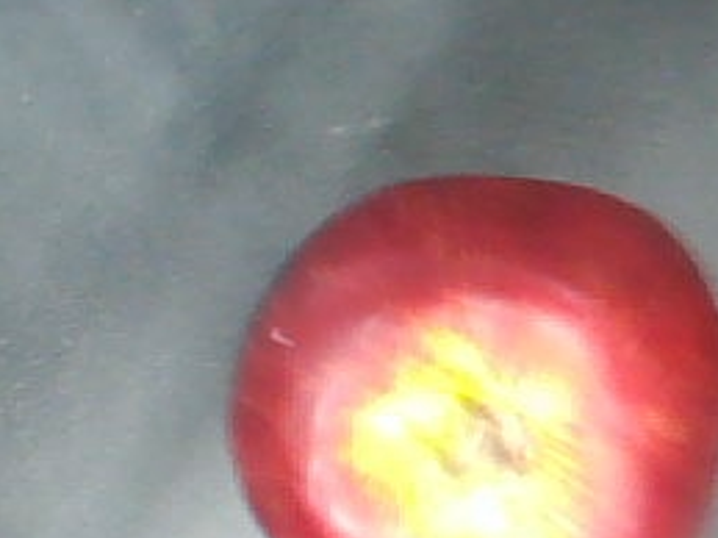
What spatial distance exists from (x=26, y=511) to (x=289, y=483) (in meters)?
0.079

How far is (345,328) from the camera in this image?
0.199 m

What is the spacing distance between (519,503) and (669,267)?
43 millimetres

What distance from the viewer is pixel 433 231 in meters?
0.204

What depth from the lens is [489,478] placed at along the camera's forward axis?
0.185 meters

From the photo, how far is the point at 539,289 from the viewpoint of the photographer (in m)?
0.196

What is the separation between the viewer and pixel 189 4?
0.846 feet

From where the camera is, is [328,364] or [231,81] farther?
[231,81]

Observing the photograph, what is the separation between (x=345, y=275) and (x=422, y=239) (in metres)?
0.013

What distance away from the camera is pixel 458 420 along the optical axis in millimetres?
187

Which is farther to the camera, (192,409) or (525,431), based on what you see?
(192,409)

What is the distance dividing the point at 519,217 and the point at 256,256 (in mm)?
67

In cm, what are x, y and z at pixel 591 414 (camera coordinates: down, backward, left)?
(2.0, -18.3, -3.1)

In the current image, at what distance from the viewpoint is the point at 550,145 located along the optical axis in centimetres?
24.8

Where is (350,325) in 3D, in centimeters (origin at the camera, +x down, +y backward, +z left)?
(0.8, -19.9, 0.1)

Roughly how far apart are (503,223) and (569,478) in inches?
1.62

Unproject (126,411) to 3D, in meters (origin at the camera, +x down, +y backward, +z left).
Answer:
(0.026, -0.256, 0.042)

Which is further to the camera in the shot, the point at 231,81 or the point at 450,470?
the point at 231,81

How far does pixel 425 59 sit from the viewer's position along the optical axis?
9.92 inches

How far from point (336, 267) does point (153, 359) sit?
0.062 metres

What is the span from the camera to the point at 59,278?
25.9 centimetres
